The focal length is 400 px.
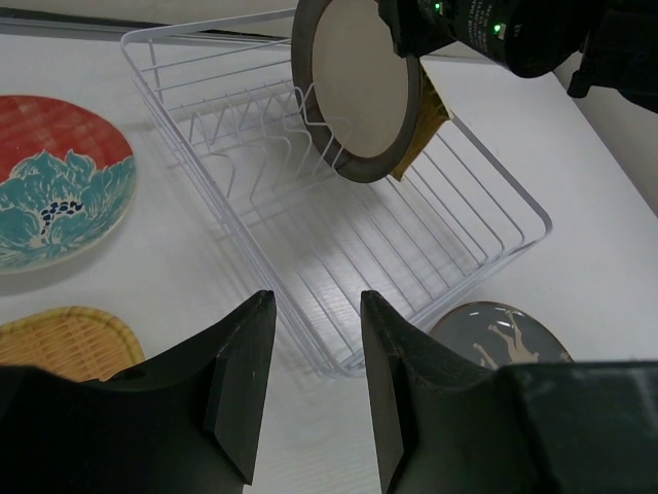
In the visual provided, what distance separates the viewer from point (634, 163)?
0.756 metres

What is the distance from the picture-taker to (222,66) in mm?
573

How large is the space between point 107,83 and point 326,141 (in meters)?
0.286

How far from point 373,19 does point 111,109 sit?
1.079 feet

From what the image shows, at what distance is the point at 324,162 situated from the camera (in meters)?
0.538

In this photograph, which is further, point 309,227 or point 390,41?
point 309,227

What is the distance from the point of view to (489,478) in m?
0.039

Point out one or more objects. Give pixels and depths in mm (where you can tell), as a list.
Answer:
- dark swirl plate (494, 334): 468 mm
- orange-yellow plate (62, 334): 343 mm
- clear dish rack (338, 257)
- silver-rimmed cream plate (355, 93): 431 mm
- yellow ribbed plate (427, 124): 424 mm
- red patterned plate (52, 185): 408 mm

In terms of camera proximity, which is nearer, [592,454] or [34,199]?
[592,454]

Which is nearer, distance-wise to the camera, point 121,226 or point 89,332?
point 89,332

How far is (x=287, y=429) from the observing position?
0.370 m

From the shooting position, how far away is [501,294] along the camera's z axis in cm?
51.3

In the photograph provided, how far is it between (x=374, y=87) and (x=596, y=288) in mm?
430

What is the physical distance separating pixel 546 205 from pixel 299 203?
396 millimetres

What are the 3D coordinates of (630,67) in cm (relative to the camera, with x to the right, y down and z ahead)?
(13.3, -8.3, 17.8)

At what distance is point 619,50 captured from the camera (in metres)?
0.176

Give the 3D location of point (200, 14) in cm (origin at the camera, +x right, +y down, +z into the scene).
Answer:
(-19.3, -35.0, 58.6)

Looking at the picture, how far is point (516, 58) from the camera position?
20.6cm
